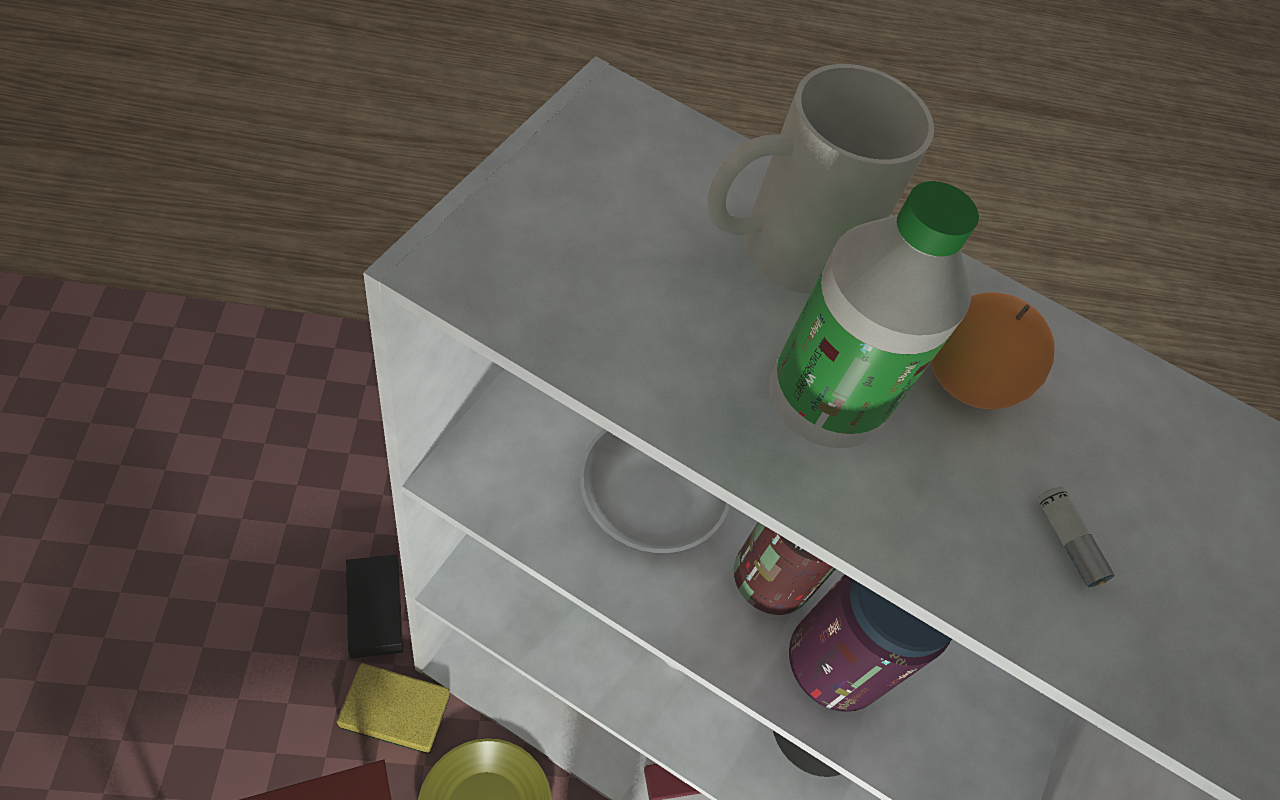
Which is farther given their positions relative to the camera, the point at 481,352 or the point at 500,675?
the point at 500,675

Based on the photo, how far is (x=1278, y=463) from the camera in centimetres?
53.4

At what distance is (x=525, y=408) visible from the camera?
0.753 metres

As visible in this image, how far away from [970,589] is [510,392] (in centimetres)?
41.2

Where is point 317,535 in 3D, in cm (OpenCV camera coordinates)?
(-40.4, 17.0, 117.9)

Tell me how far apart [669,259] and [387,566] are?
73.6 centimetres

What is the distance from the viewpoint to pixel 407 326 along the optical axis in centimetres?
56.0

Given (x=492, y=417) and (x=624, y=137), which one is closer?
(x=624, y=137)

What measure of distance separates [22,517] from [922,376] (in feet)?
3.596

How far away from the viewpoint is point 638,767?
3.559 ft

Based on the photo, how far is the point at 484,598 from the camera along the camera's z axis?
2.995 feet

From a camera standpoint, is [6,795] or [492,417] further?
[6,795]

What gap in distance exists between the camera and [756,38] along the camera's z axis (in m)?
3.114

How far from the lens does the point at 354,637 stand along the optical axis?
108.9 centimetres

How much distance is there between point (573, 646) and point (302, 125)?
213.0 centimetres

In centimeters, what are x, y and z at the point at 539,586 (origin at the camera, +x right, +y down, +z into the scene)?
(-9.9, 18.4, 92.8)

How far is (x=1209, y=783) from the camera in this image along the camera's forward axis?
0.429 metres
